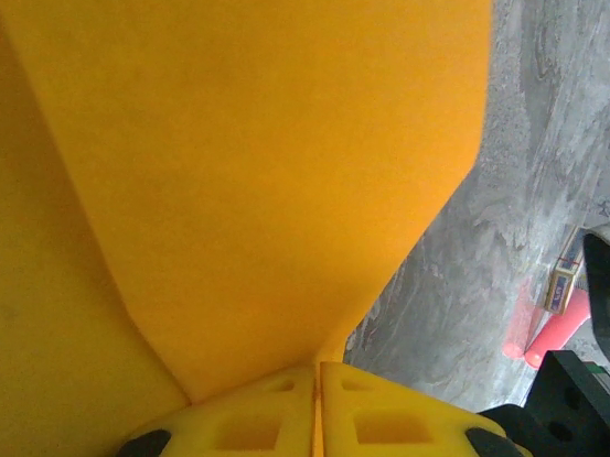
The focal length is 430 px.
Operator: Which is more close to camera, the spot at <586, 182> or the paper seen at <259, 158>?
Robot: paper seen at <259, 158>
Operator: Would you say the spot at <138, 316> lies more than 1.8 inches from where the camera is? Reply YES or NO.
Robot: YES
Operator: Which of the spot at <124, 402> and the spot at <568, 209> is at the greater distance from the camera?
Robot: spot at <568, 209>
